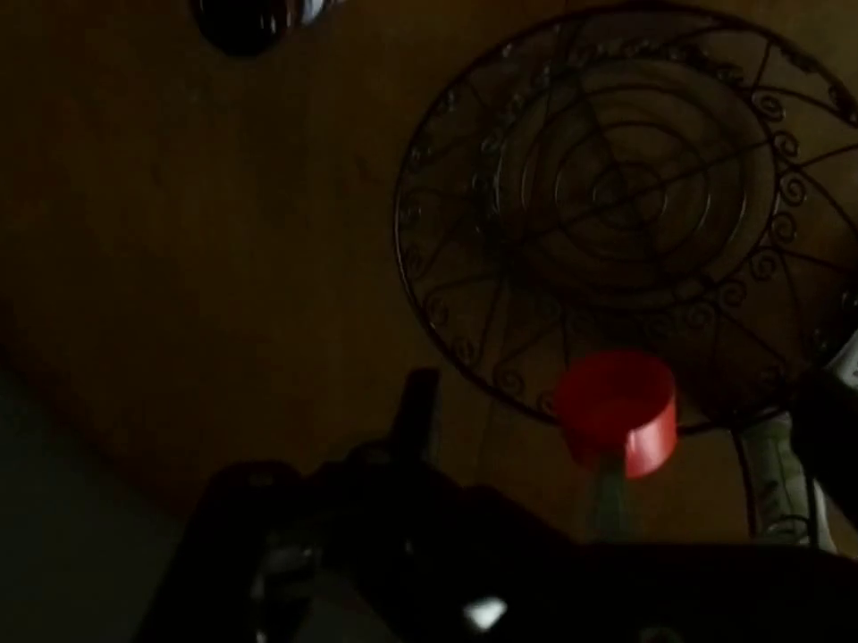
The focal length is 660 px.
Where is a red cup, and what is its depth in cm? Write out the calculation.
Location: (614, 396)
Edge pixels: (558, 415), (676, 413)
Size in pixels = √((676 - 558)² + (415 - 413)²) = 118 px
Physical size ≈ 5.0 cm
Distance = focal length × physical size / size in pixels = 660 × 5.0 / 118 = 28.0 cm
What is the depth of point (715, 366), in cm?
55.9
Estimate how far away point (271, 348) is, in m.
0.688
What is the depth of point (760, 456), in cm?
55.2
